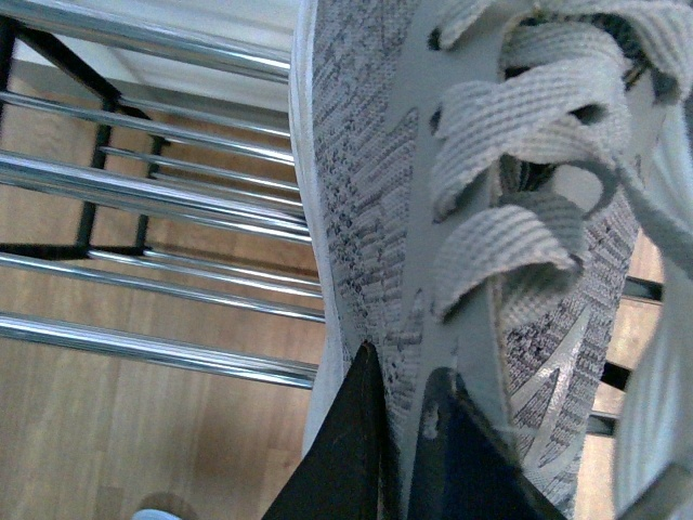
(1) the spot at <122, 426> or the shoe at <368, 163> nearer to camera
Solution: shoe at <368, 163>
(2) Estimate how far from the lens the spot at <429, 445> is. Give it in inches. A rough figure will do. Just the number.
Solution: 3
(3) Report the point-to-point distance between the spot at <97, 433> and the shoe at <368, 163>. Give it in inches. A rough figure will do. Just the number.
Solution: 29
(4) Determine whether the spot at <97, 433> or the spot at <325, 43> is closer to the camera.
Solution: spot at <325, 43>
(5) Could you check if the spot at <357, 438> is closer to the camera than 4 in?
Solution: Yes.
